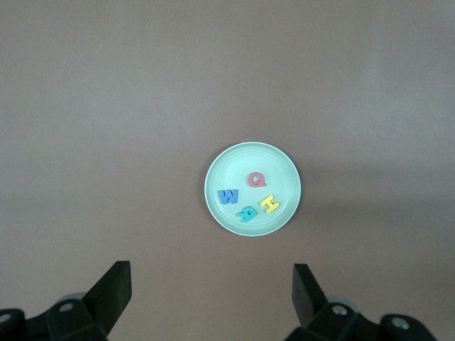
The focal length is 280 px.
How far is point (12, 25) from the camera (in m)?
0.565
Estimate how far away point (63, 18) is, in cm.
56.1
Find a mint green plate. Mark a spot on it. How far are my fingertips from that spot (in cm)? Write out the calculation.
Where the fingertips would meet: pixel (212, 277), depth ≈ 16.4 cm
Mint green plate: pixel (229, 172), depth ≈ 59.1 cm
Ahead = object depth - fingertip depth = 59.1 - 16.4 = 42.7 cm
Right of the fingertips ≈ 1.1 cm
Down from the fingertips ≈ -6.5 cm
Straight-line distance = √(ahead² + right² + down²) = √(42.7² + 1.1² + (-6.5)²) = 43.2 cm
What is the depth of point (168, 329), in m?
0.645
